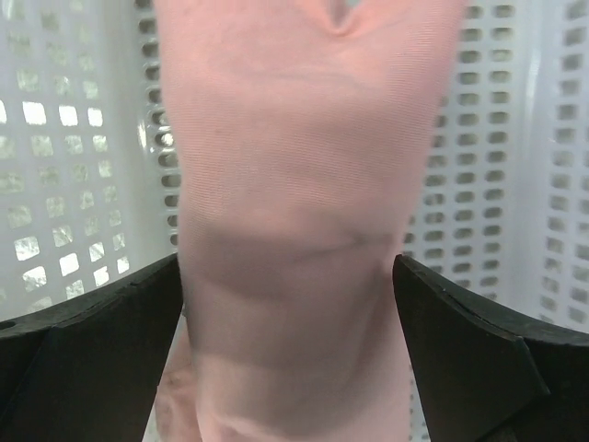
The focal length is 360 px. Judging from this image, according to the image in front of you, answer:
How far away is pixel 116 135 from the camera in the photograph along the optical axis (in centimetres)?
16.7

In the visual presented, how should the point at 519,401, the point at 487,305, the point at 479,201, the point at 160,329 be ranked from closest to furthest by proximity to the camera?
1. the point at 519,401
2. the point at 487,305
3. the point at 160,329
4. the point at 479,201

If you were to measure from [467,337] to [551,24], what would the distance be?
16.1cm

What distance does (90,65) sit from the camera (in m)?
0.160

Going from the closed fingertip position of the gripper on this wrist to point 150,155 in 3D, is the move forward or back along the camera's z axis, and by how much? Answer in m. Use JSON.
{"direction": "forward", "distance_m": 0.021}

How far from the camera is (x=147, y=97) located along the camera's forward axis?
165 millimetres

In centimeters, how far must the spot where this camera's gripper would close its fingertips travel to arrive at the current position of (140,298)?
6.0

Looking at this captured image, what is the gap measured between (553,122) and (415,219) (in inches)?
3.15

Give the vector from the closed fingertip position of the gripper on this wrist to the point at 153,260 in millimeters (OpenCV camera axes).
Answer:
(-69, 2, 32)

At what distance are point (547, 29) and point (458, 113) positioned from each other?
5.3 cm

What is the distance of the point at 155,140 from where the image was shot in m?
0.169

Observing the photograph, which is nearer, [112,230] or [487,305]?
[487,305]

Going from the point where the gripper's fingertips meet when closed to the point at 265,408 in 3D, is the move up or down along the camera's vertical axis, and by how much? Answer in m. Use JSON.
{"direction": "down", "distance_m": 0.058}

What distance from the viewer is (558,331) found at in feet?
0.238

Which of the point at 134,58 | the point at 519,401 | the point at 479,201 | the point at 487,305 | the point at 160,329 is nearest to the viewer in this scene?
the point at 519,401

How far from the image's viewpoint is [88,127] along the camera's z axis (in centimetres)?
16.6

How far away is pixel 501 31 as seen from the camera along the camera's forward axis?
16.6 centimetres

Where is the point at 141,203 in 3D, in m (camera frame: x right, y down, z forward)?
(-0.078, -0.008, 0.175)

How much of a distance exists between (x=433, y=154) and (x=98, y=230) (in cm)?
16.8

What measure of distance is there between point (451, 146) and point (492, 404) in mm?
132

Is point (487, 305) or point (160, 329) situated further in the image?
point (160, 329)

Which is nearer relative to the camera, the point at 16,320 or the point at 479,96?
the point at 16,320

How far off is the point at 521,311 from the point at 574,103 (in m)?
0.110

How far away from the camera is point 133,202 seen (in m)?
0.174

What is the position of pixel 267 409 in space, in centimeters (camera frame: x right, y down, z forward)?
(-1.4, 7.7, 14.6)

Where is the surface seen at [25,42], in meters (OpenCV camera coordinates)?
(-0.120, -0.077, 0.156)

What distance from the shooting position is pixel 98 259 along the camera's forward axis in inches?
7.02
